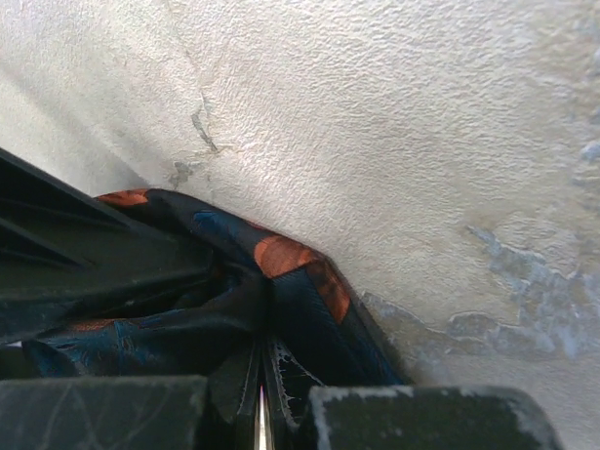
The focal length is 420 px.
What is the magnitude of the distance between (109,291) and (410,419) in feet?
0.304

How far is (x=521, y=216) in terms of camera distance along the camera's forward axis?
7.9cm

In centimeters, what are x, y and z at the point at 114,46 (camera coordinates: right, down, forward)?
(-5.2, -5.0, 11.6)

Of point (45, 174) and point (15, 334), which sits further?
point (45, 174)

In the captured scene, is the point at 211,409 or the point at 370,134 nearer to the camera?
the point at 211,409

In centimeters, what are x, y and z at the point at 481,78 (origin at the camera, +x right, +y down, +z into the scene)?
(2.9, -2.3, 7.0)

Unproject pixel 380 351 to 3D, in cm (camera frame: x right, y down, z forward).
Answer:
(2.2, 3.5, 11.7)

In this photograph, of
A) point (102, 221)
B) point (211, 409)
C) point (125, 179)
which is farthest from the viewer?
point (125, 179)

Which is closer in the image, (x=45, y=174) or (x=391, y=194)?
(x=391, y=194)

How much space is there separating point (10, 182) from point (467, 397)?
0.427 feet

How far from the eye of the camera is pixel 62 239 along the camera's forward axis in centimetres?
11.4

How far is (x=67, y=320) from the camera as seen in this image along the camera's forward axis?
0.101 meters

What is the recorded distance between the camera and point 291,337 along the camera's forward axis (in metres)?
0.126

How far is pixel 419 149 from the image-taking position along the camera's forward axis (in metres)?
0.083

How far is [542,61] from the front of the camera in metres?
0.065

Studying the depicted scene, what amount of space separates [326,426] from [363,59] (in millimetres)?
67

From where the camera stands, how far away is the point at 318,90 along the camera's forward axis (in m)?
0.088

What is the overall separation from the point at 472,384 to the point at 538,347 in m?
0.022

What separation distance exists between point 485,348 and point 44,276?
0.108 m

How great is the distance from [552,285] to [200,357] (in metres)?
0.086

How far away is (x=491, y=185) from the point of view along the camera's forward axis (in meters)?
0.079

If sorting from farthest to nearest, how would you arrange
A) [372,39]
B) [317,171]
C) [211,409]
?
[317,171] > [372,39] > [211,409]

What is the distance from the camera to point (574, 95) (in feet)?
0.212
